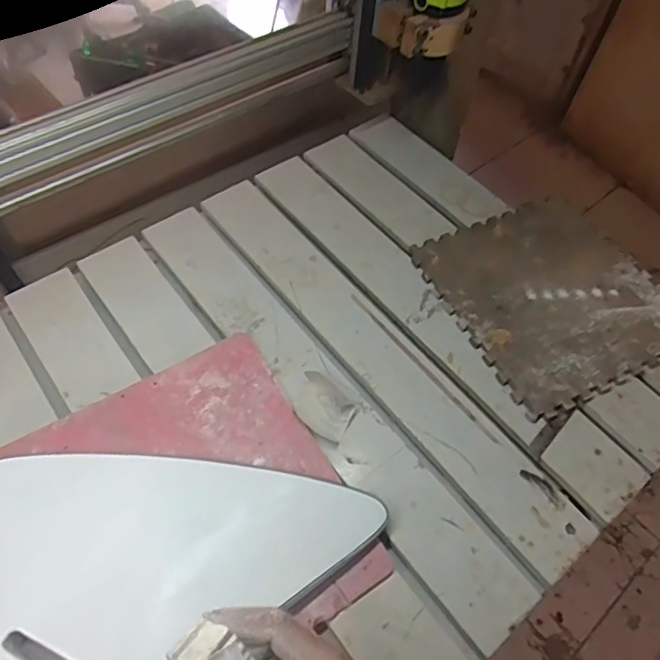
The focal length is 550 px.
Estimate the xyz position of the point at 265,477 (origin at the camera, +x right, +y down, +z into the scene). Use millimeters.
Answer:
(-68, 154, 579)

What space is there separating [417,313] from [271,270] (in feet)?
0.71

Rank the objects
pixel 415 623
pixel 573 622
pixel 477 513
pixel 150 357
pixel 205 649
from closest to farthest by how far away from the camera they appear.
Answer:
pixel 205 649 → pixel 415 623 → pixel 477 513 → pixel 150 357 → pixel 573 622

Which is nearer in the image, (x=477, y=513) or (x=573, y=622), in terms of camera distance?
(x=477, y=513)

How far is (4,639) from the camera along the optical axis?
48.7 centimetres

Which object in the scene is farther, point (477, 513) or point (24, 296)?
point (24, 296)

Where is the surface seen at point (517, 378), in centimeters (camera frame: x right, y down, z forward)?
(24.0, 6.2, 71.5)

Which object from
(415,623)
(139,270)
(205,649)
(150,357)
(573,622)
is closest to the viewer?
(205,649)

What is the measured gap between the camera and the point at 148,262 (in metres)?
0.79

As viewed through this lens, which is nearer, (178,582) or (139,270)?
(178,582)

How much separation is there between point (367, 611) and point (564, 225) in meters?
0.62

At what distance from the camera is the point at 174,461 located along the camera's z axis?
57.1 cm

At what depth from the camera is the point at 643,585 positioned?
1352 millimetres

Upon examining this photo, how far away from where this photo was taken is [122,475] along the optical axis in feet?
1.83

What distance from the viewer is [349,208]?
33.32 inches

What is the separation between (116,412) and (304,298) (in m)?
0.28

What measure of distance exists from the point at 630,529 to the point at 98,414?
4.395 ft

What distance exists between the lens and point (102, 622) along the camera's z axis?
0.50 metres

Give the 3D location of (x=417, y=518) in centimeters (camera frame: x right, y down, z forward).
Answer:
(9.7, 20.8, 61.9)

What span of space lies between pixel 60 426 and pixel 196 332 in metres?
0.20

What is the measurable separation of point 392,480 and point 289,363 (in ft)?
0.64

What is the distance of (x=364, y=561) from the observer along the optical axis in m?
0.59

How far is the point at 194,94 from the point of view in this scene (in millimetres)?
717
